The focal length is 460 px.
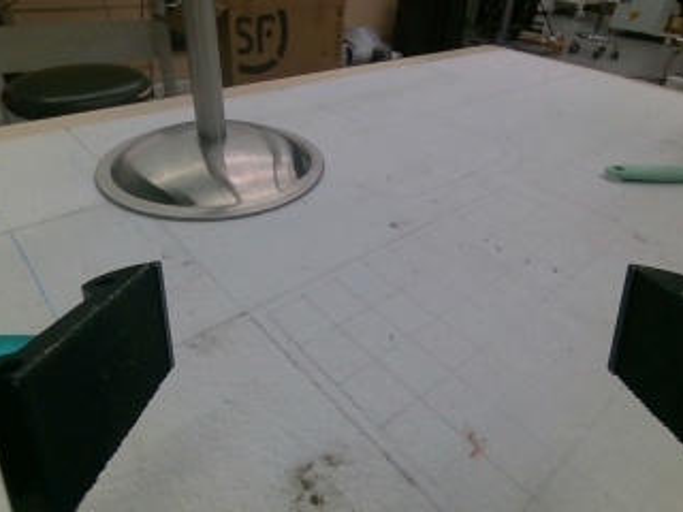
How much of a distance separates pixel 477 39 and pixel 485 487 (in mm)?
3662

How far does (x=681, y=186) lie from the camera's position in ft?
1.114

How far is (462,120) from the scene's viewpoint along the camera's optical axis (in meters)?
0.425

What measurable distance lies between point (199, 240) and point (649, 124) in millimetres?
447

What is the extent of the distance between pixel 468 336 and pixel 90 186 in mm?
242

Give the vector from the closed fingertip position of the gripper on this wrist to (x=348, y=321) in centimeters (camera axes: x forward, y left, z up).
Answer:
(9.1, 0.7, -2.1)

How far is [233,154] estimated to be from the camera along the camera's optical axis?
1.010ft

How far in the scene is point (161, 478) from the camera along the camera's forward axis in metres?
0.142

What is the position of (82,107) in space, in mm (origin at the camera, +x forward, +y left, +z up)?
(1016, 571, 326)

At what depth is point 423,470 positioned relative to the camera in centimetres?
15.0

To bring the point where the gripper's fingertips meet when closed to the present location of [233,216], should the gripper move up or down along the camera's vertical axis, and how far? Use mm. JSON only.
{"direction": "up", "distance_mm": 30}

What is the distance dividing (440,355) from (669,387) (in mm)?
109

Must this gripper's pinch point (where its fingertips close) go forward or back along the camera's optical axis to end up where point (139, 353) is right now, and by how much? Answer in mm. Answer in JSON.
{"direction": "back", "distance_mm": 33}

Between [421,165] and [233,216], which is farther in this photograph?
[421,165]

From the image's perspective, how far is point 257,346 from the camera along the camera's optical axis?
0.620 feet

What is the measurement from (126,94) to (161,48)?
2.334ft

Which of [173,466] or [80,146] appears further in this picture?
[80,146]

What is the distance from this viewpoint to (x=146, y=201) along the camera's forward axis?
26.9 cm

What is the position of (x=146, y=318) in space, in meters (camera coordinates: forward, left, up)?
(0.083, 0.035, -0.011)

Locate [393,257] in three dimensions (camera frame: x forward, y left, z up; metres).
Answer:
(0.245, -0.027, -0.001)

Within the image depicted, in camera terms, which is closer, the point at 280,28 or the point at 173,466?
the point at 173,466

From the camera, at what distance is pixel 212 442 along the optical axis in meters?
0.153

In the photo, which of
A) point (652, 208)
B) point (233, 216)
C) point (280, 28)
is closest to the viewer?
point (233, 216)

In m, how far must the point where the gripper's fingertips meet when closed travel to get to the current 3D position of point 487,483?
0.082

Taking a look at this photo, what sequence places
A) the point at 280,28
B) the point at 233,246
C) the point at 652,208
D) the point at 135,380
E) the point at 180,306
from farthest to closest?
the point at 280,28, the point at 652,208, the point at 233,246, the point at 180,306, the point at 135,380

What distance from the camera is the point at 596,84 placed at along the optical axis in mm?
565

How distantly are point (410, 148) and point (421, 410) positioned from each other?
244 millimetres
